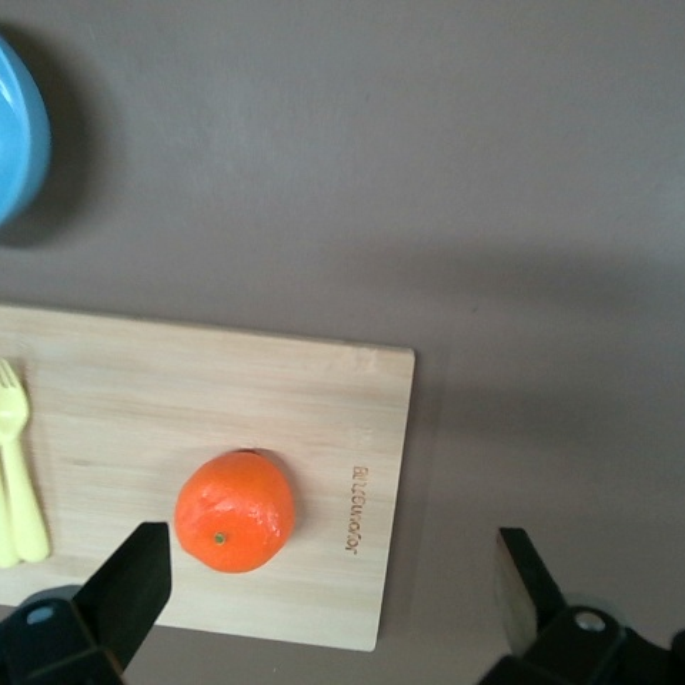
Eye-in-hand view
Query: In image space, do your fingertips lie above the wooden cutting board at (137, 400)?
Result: No.
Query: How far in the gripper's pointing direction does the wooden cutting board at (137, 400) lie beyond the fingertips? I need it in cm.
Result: Roughly 21.3 centimeters ahead of the tips.
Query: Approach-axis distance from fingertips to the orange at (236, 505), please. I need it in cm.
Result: Around 16.9 centimeters forward.
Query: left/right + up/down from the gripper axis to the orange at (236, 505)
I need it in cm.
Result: Move 7.1 centimeters left and 4.9 centimeters down.
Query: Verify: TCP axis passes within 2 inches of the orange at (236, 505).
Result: No.
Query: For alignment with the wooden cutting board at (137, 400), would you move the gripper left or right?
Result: From what I can see, left.
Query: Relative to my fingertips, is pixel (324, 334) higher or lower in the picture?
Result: Pixel (324, 334) is higher in the picture.
